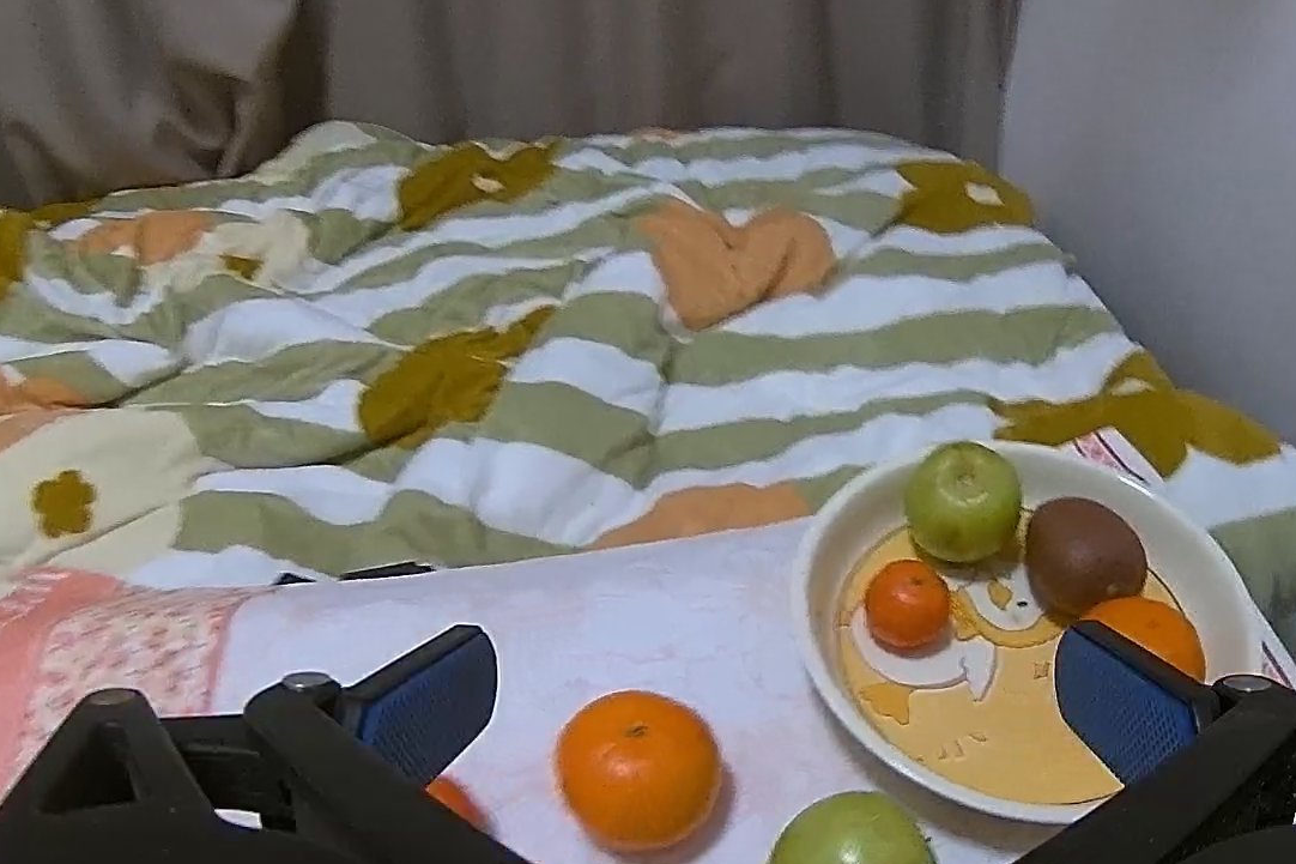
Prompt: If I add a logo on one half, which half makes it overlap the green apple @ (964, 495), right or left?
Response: Right.

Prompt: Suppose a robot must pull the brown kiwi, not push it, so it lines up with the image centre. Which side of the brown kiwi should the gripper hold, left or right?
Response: Left.

